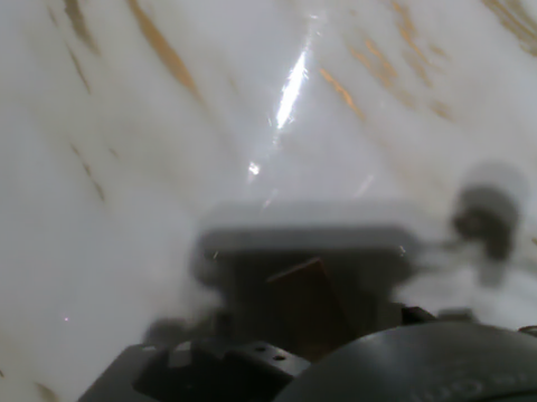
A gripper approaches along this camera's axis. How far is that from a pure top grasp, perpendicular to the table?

3 deg

